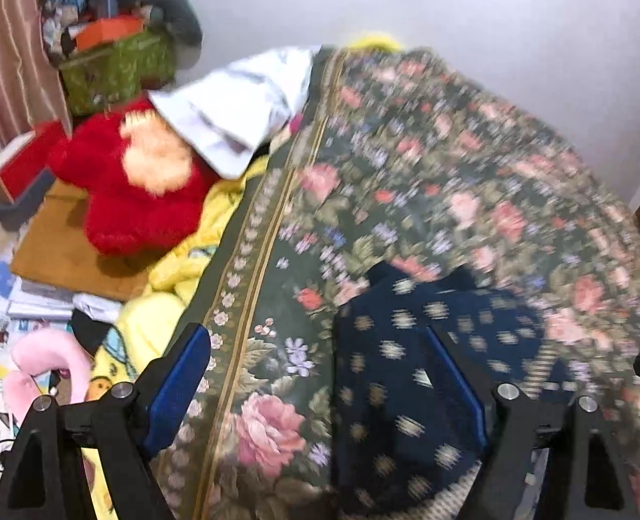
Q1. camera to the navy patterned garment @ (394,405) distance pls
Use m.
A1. 0.151 m

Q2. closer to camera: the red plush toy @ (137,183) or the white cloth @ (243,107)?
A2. the red plush toy

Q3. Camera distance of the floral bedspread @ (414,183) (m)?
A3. 0.391 m

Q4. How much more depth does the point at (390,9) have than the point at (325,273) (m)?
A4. 0.725 m

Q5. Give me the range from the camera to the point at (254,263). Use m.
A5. 0.259 m

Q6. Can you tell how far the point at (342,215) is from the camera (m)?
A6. 0.329 m

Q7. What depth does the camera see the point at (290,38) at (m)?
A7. 1.159 m

